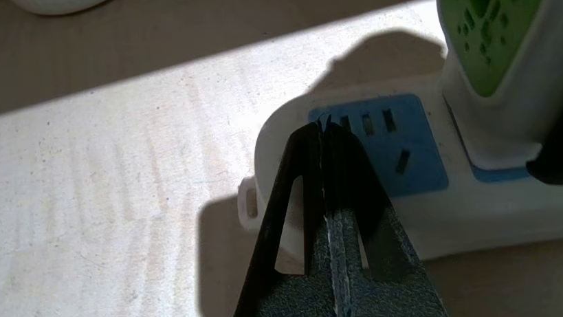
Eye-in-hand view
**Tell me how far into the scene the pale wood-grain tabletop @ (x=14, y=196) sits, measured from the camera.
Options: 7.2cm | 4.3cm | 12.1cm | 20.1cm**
20.1cm

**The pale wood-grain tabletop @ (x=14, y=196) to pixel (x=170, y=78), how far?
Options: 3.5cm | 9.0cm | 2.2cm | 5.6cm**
9.0cm

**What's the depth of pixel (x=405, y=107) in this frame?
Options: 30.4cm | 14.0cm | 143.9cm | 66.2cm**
14.0cm

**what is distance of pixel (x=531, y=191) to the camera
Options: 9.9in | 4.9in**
4.9in

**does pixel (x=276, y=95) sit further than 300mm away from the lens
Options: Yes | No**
No

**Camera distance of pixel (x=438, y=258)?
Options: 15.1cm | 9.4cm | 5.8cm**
15.1cm

